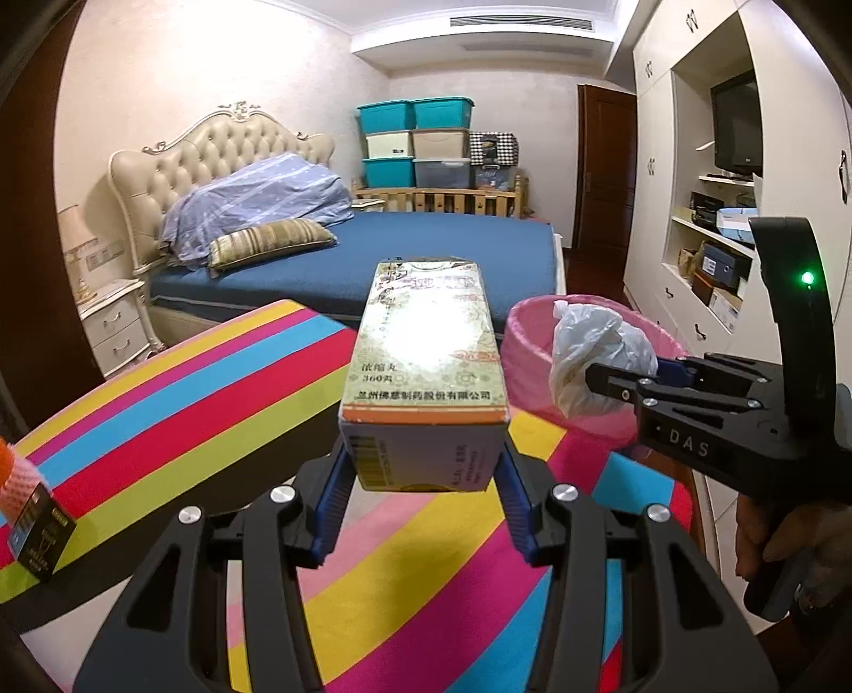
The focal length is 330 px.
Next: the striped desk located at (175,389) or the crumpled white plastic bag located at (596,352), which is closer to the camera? The crumpled white plastic bag.
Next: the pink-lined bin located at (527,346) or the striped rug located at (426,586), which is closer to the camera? The striped rug.
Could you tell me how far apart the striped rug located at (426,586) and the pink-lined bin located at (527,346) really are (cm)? 24.0 cm.
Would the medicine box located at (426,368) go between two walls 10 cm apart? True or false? True.
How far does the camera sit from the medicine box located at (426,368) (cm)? 10.0 cm.
